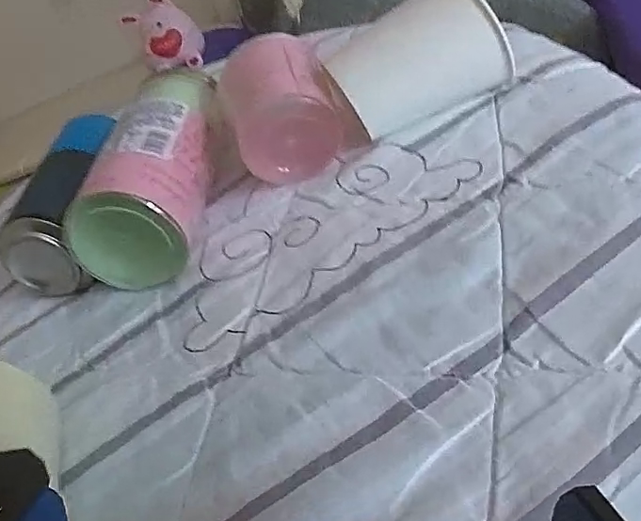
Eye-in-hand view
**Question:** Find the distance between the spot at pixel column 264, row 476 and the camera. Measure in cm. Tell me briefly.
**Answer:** The depth is 19.0 centimetres.

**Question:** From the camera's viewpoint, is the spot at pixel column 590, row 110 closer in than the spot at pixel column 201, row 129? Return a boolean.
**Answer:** True

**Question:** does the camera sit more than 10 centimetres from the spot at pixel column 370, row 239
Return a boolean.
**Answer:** True

